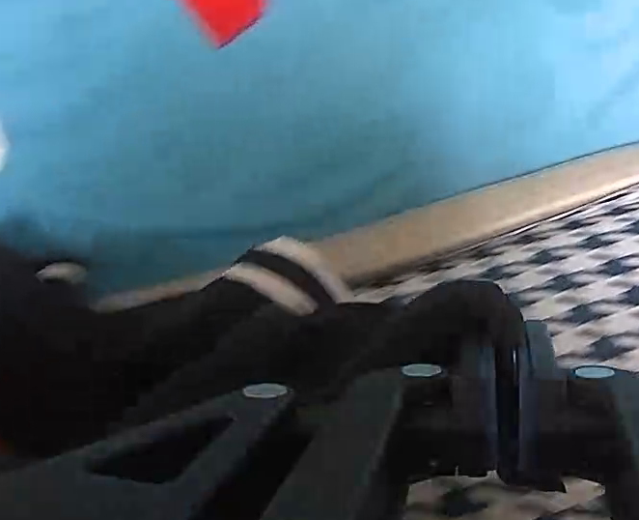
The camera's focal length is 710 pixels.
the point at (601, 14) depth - 341 mm.
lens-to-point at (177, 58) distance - 337 mm.
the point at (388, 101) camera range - 348 mm.
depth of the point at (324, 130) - 350 mm.
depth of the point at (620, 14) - 342 mm.
